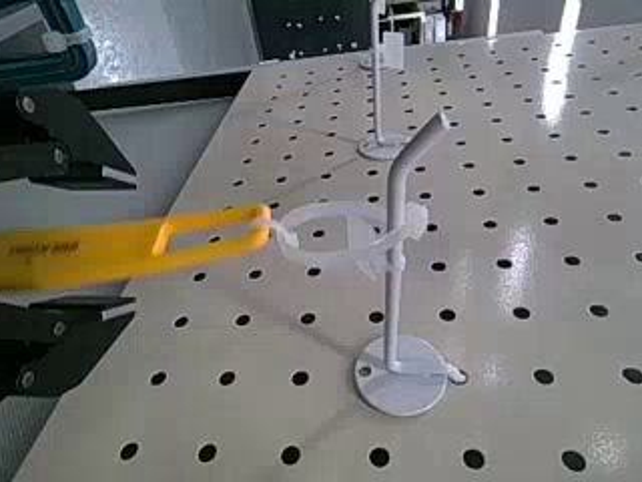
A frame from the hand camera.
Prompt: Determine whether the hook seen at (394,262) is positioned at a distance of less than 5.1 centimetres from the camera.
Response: no

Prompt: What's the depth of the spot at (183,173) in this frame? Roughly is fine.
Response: About 36 centimetres from the camera.

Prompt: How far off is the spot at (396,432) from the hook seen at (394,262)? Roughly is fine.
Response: Approximately 6 centimetres.

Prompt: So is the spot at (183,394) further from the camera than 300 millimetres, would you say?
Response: no

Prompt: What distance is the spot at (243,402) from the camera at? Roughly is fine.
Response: Close to 16 centimetres.

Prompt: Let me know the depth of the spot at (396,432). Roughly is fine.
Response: Roughly 14 centimetres from the viewpoint.

